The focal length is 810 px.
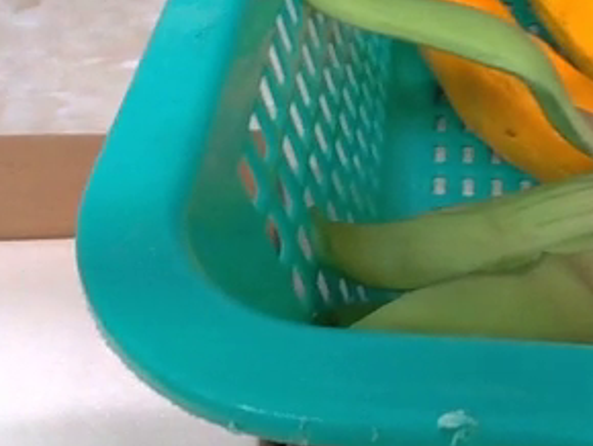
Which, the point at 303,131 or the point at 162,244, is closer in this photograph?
the point at 162,244

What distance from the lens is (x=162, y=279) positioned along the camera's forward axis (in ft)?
0.302

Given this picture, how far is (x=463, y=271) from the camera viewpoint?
145mm

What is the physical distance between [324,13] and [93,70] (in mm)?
169

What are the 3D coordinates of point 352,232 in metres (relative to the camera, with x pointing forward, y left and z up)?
(0.150, -0.011, -0.002)

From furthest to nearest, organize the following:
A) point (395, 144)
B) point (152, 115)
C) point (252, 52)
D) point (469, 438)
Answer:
point (395, 144), point (252, 52), point (152, 115), point (469, 438)

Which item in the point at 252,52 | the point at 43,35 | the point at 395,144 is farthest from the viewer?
the point at 43,35

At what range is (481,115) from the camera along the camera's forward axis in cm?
22.5

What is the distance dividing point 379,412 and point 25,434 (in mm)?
147

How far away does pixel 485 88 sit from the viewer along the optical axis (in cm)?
21.8

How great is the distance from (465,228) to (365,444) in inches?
2.92

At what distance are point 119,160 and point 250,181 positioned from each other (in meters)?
0.023

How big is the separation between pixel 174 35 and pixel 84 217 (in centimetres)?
3.9

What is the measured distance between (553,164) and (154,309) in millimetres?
147

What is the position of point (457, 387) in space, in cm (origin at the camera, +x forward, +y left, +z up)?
(7.9, -1.6, -1.6)

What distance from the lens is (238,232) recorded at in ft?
0.378

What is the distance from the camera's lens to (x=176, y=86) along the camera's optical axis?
0.116 meters

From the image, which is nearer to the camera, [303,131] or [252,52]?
[252,52]

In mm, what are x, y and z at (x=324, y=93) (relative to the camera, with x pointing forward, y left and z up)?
(172, -6, 28)

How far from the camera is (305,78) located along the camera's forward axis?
0.160 metres

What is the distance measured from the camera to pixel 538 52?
15.4cm

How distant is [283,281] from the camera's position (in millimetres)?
129

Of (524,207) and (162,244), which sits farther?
(524,207)
